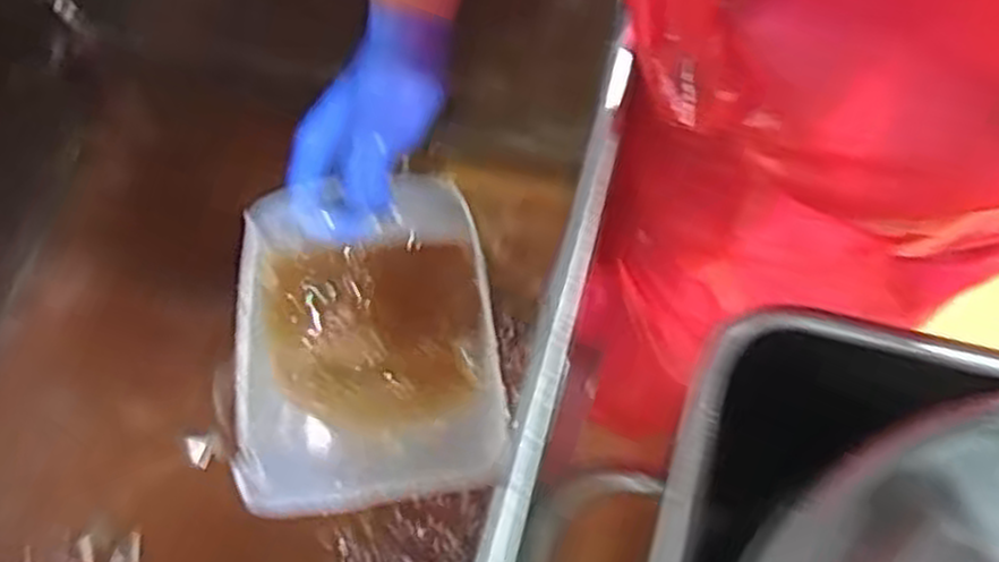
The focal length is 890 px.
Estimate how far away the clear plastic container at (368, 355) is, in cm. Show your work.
Opposite edges: (334, 181), (334, 513)
Real size ≈ 20.2 cm
Apparent size = 513 − 181 = 332 px
Depth = focal length × real size / apparent size = 890 × 20.2 / 332 = 54.2 cm
